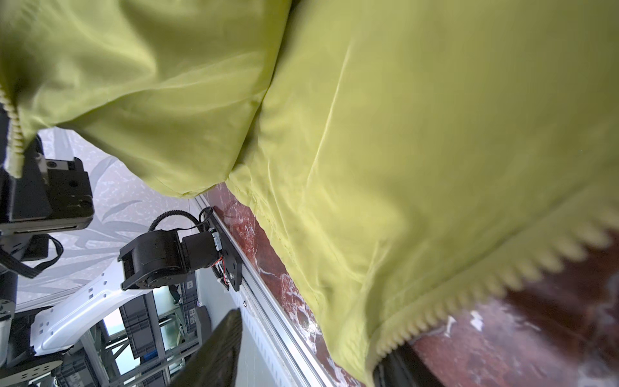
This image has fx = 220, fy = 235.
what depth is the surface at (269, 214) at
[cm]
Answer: 24.1cm
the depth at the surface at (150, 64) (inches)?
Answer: 5.0in
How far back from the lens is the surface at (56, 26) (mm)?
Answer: 113mm
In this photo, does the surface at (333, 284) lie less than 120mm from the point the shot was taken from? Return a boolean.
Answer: false
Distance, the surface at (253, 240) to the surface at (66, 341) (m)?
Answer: 0.343m
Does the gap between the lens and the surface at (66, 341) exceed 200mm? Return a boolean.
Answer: true
